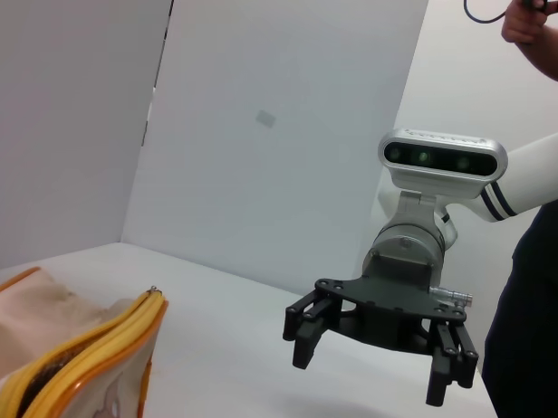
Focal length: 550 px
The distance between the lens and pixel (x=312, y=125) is 89 cm.
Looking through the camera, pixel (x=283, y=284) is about 93 cm away.
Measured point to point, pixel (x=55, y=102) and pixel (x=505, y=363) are 85 cm apart.
